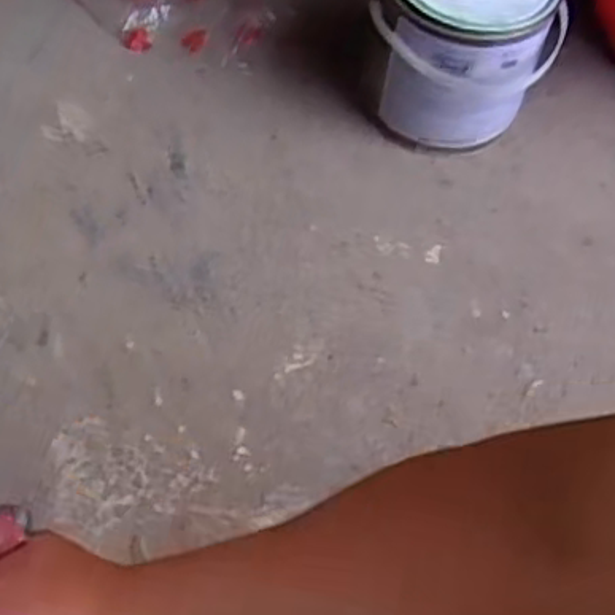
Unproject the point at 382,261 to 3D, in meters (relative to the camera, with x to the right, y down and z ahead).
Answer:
(0.067, -0.041, 0.877)

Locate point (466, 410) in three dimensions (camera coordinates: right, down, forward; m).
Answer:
(0.130, 0.084, 0.797)

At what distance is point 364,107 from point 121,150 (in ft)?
0.793

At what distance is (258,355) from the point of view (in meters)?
0.819

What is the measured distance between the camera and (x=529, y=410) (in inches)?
31.80

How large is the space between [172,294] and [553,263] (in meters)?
0.359

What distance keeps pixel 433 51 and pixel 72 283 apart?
363mm

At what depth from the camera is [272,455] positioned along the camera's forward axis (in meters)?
0.775

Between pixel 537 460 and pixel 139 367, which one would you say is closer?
pixel 537 460

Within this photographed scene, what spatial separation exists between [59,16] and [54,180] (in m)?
0.216

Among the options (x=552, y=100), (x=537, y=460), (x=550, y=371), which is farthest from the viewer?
(x=552, y=100)

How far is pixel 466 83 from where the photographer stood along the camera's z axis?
0.849m

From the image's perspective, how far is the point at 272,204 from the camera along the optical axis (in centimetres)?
90.9

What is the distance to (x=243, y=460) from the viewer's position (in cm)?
76.8

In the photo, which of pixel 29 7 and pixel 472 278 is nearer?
pixel 472 278

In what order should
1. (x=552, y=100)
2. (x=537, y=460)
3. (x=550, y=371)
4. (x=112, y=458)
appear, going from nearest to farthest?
1. (x=537, y=460)
2. (x=112, y=458)
3. (x=550, y=371)
4. (x=552, y=100)

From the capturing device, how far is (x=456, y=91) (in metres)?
0.858

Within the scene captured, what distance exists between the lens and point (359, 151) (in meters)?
0.933

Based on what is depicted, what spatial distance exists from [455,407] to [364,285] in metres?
0.141

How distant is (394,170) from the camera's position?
93.2cm

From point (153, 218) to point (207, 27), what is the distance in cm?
22.8

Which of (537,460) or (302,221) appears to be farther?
(302,221)

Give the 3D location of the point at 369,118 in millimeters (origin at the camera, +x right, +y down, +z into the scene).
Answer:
(61, -186, 965)
